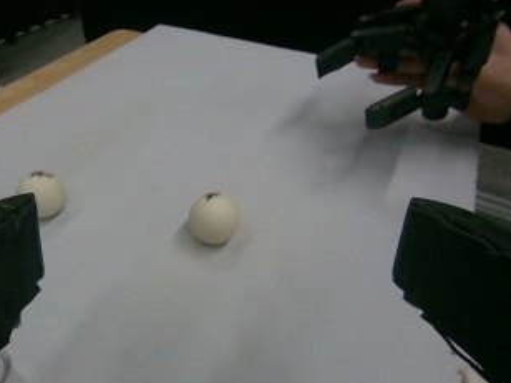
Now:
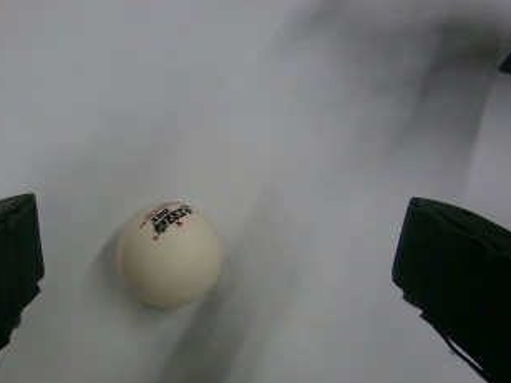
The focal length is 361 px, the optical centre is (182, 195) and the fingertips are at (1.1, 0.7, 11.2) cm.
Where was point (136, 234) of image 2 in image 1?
[198, 202]
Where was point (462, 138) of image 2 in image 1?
[384, 173]
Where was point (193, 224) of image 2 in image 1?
[224, 198]
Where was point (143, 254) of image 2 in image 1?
[201, 208]
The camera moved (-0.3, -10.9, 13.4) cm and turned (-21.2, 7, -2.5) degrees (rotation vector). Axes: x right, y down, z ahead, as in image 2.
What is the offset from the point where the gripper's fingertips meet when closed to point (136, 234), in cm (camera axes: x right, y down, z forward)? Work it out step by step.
Match in image 1: (198, 202)
Lens distortion: small
Corrected for the turn = (198, 202) rotated by (21.2, -7, 2.5) degrees = (156, 62)
Parallax in y = 62 - 234 = -172 px
Pixels from centre = 62 - 195 = -133 px
Depth = (focal length · move down - pixels from centre · move ahead) / parallax = (361 · (-10.9) - (-133) · 13.4) / (-172) = (-3934.9 - (-1782.2)) / (-172) = -2152.7 / (-172) = 12.5 cm
Right of the camera = (x - centre x) · depth / focal length = (136 - 182) · 12.5 / 361 = -1.6 cm
Down from the camera = (y - centre y) · depth / focal length = (234 - 195) · 12.5 / 361 = 1.4 cm
From the fingertips = (right, down, depth) - fingertips = (-1.6, 1.4, 12.5) - (1.1, 0.7, 11.2) = (-2.7, 0.7, 1.3) cm
Would the fingertips close on that exact spot? maybe
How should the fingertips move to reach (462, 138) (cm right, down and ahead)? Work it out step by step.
Match in image 1: (384, 173)
Lens distortion: small
Corrected for the turn = (384, 173) rotated by (21.2, -7, 2.5) degrees = (348, 44)
Parallax in x = 348 - 462 = -114 px
Pixels from centre = 348 - 182 = 166 px
Depth = (focal length · move right - pixels from centre · move ahead) / parallax = (361 · (-0.3) - 166 · 13.4) / (-114) = (-108.3 - 2224.4) / (-114) = -2332.7 / (-114) = 20.5 cm
Right of the camera ≈ 16.1 cm
Down from the camera ≈ -3.3 cm
From the fingertips = (right, down, depth) - fingertips = (16.1, -3.3, 20.5) - (1.1, 0.7, 11.2) = (15.0, -4.0, 9.3) cm
Would the fingertips close on that exact spot? no
